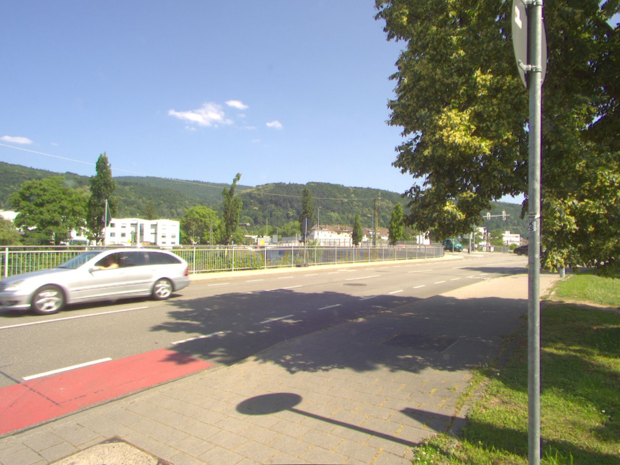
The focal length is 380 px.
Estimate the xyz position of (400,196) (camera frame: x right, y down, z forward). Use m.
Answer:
(1.20, -0.46, 5.12)

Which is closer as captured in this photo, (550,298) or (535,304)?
(535,304)

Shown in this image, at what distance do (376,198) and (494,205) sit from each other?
169 ft

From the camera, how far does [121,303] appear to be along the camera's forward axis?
31.5 ft

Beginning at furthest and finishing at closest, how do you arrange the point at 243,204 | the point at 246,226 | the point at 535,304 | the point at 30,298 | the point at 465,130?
the point at 246,226
the point at 243,204
the point at 535,304
the point at 30,298
the point at 465,130

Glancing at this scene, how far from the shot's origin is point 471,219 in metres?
3.84

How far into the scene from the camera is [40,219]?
252 feet

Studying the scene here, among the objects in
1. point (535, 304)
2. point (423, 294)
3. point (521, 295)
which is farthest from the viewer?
point (423, 294)

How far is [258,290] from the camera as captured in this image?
12535 mm

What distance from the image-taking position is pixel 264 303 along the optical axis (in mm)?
9766

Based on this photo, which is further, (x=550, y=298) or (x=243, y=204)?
(x=243, y=204)

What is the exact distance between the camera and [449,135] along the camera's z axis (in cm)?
408

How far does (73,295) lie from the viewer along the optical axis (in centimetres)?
842

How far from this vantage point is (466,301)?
9798 millimetres

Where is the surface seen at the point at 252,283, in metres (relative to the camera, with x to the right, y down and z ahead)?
(-2.29, 1.95, 15.21)

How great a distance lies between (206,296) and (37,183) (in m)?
87.8

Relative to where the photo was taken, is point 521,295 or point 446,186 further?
point 521,295

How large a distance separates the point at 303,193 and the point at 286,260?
188 inches

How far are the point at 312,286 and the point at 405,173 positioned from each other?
9589mm

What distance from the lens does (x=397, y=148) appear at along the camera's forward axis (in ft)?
15.5

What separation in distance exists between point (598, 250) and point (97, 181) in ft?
57.1

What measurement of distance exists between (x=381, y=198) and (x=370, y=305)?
45.2 metres

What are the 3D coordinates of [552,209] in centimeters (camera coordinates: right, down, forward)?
(240, -22, 381)
